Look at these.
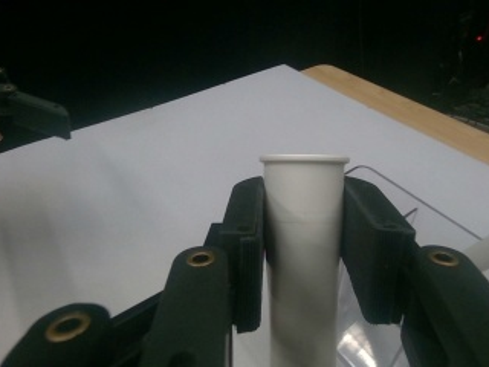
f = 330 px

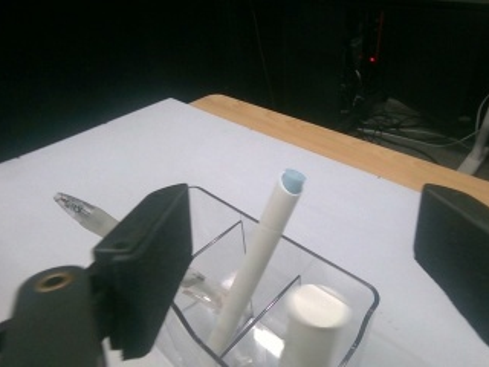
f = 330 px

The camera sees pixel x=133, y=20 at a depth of 882 mm.
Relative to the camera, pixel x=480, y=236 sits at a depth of 67 mm.
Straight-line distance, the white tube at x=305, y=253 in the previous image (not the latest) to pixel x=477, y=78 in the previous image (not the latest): 2125 mm.
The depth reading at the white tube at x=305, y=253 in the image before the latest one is 80 mm.
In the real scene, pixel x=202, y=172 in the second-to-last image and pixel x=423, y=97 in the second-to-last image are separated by 1605 mm, point to point.
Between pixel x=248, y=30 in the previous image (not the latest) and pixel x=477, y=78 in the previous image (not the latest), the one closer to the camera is pixel x=248, y=30 in the previous image (not the latest).
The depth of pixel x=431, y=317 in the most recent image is 231 mm.
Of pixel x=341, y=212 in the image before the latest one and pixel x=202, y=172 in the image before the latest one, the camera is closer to pixel x=341, y=212 in the image before the latest one.
